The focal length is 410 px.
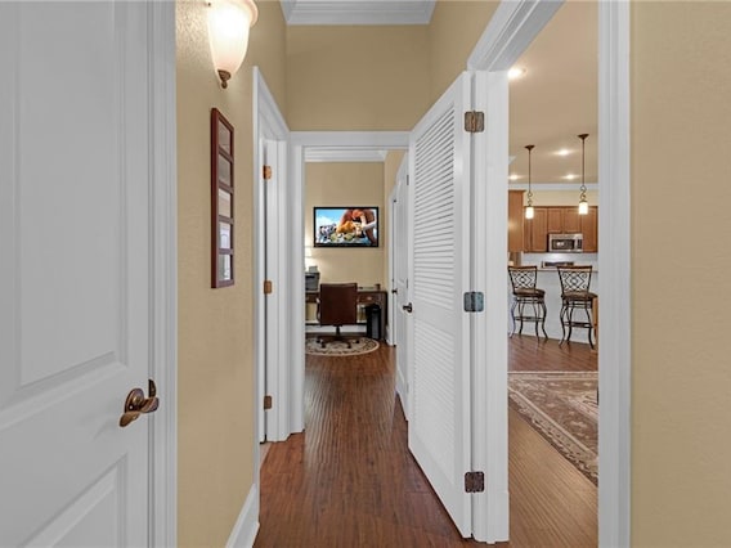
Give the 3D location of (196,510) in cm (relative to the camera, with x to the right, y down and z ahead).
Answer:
(-50, 70, 120)

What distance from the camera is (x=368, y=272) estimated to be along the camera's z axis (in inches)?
268

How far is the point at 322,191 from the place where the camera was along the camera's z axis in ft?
22.0

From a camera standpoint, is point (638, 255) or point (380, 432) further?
point (380, 432)

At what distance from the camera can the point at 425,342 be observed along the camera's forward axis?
234cm

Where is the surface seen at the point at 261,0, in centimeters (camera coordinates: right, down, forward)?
(-50, -133, 199)

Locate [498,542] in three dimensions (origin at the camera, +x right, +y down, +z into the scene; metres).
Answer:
(0.57, 1.15, 1.79)

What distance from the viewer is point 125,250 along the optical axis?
85cm

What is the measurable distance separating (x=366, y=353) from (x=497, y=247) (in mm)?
3789

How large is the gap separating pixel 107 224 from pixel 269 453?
217 centimetres

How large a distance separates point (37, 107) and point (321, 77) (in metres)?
2.40

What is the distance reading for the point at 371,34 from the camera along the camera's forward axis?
108 inches

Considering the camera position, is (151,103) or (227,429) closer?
(151,103)

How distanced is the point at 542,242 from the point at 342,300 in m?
4.49

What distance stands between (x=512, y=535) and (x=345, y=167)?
5.74 m

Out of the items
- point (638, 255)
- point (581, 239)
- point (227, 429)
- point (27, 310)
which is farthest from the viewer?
point (581, 239)

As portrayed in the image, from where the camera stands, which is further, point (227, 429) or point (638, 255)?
point (227, 429)

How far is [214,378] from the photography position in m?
1.39

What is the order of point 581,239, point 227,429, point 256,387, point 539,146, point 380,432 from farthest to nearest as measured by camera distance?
point 581,239 → point 539,146 → point 380,432 → point 256,387 → point 227,429

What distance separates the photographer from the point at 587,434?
9.54 feet

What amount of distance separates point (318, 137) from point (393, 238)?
2218 millimetres

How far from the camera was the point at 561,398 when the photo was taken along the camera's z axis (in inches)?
144

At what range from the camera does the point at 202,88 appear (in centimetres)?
126
